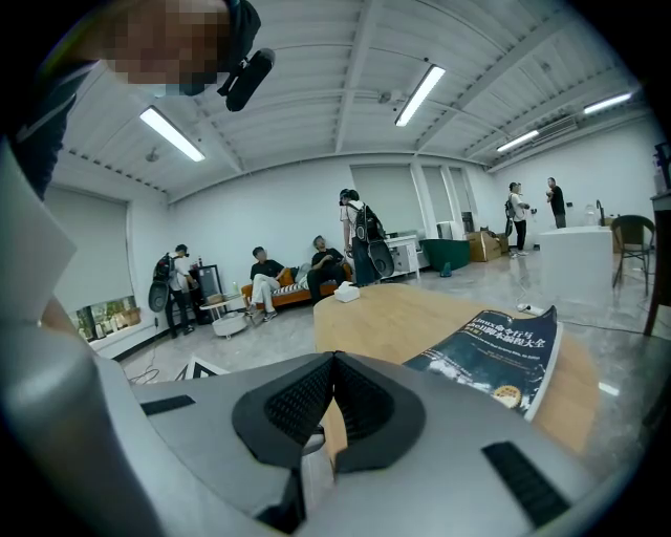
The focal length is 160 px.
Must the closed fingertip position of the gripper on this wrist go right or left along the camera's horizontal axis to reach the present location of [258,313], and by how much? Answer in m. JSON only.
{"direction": "left", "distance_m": 1.238}

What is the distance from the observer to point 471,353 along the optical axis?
6.97 inches

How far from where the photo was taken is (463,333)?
219 mm

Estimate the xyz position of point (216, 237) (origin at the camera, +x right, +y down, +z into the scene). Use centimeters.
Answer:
(-229.2, -69.2, 261.1)

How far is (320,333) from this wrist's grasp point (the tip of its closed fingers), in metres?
0.42

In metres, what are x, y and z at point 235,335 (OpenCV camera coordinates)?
(-1.240, 0.766, 1.711)

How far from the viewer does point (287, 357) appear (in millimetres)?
1156

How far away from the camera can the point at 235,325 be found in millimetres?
1672

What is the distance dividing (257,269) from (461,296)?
286.4cm

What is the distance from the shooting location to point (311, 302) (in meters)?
2.58

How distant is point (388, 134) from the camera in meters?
2.42

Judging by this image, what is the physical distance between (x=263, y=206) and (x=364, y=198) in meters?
1.99

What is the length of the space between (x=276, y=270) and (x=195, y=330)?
1.74 meters

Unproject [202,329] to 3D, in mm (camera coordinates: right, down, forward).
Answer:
(-2140, 913, 2048)

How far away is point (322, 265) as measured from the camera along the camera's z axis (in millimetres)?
2281

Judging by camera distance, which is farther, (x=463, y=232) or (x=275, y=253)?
(x=463, y=232)

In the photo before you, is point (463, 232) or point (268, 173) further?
point (463, 232)

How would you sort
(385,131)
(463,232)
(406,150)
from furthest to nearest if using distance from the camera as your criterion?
(463,232), (406,150), (385,131)

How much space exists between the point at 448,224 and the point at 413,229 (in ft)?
4.12

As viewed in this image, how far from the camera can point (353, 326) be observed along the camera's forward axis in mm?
500

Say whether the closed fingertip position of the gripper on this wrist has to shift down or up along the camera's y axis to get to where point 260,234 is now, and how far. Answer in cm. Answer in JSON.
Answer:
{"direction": "up", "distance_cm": 76.9}

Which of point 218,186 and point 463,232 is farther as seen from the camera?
point 463,232

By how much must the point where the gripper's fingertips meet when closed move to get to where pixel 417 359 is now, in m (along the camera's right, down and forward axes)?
(0.131, 0.076, 0.100)

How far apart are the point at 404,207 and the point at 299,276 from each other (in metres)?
2.67

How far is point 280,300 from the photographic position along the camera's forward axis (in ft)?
7.32

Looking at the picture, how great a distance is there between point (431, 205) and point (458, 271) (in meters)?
1.65

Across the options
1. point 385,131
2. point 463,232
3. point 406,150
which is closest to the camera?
point 385,131
